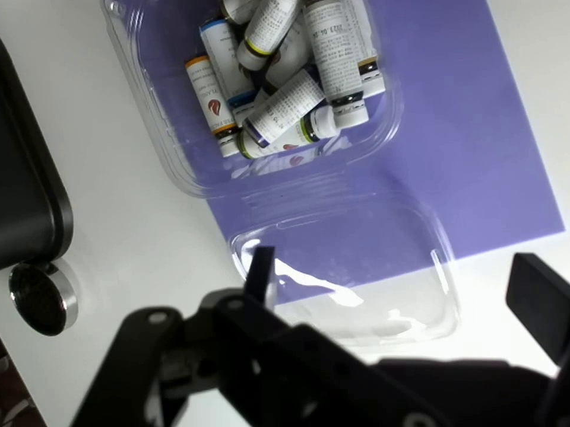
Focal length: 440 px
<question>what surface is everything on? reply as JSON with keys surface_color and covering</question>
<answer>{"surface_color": "white", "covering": "purple sheet over part of it"}</answer>
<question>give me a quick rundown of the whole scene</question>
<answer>A clear plastic container holds a pile of small labelled bottles, with an empty clear lid or tray next to it. Both are at least partly over a purple sheet on a white surface. Black gripper parts show along the bottom, and a black object and a round chrome-rimmed item sit at the left.</answer>
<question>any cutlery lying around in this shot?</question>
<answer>No, there's no cutlery in view.</answer>
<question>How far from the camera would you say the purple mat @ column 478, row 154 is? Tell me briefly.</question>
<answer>About 11.2 inches from the camera.</answer>
